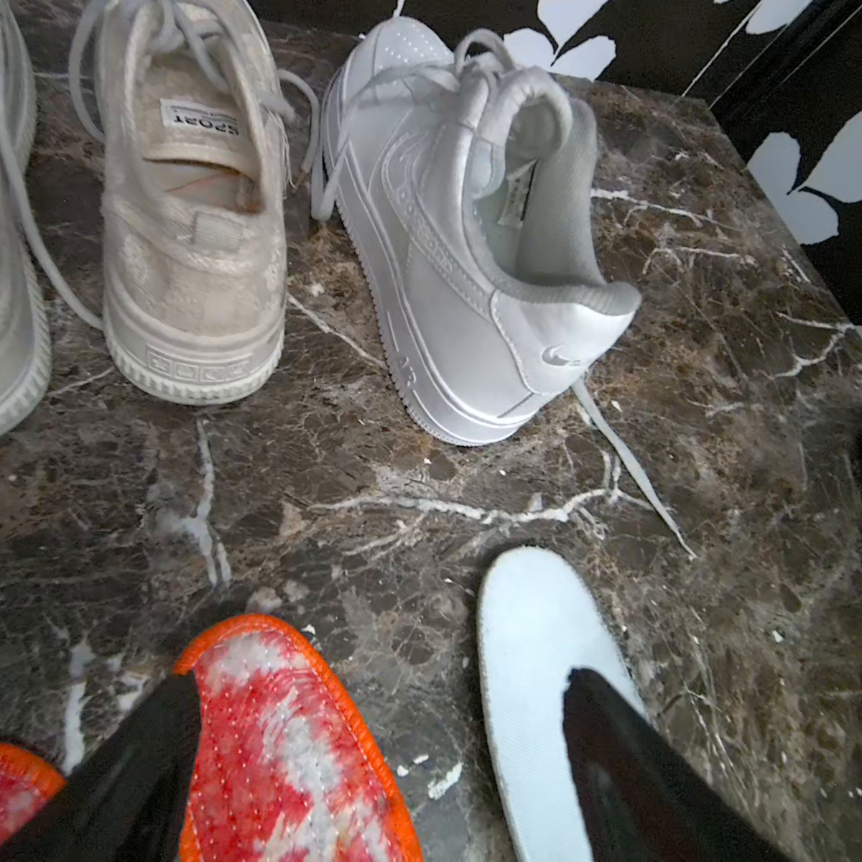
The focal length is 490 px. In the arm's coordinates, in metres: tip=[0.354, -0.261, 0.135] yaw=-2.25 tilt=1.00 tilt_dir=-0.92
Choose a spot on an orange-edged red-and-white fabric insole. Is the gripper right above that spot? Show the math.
Orange-edged red-and-white fabric insole: pixel (286, 745)
Spot straight below the gripper: (275, 691)
Error right in the picture ≈ 0.005 m
Error up in the picture ≈ -0.017 m
Picture right, in the arm's axes = (cos(yaw), sin(yaw)) = (cos(-2.25), sin(-2.25)) = (-0.628, -0.778)
Picture up, in the arm's axes = (-sin(yaw), cos(yaw)) = (0.778, -0.628)
Move = error right × picture right + error up × picture up = 0.005 × (-0.628, -0.778) + (-0.017) × (0.778, -0.628) = (-0.016, 0.007) m
Target = tip + move = (0.354, -0.261) + (-0.016, 0.007) = (0.338, -0.254) m
Length of the move = √((-0.016)² + 0.007²) = 0.017 m
Lined up (within 0.02 m)? 0.017 < 0.02, so yes
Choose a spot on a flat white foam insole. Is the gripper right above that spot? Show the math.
Flat white foam insole: pixel (525, 656)
Spot straight below the gripper: (275, 691)
Error right in the picture ≈ 0.112 m
Error up in the picture ≈ 0.013 m
Picture right, in the arm's axes = (cos(yaw), sin(yaw)) = (cos(-2.25), sin(-2.25)) = (-0.628, -0.778)
Picture up, in the arm's axes = (-sin(yaw), cos(yaw)) = (0.778, -0.628)
Move = error right × picture right + error up × picture up = 0.112 × (-0.628, -0.778) + 0.013 × (0.778, -0.628) = (-0.060, -0.095) m
Target = tip + move = (0.354, -0.261) + (-0.060, -0.095) = (0.294, -0.356) m
Length of the move = √((-0.060)² + (-0.095)²) = 0.112 m
Lined up (within 0.02 m)? 0.112 ≥ 0.02, so no
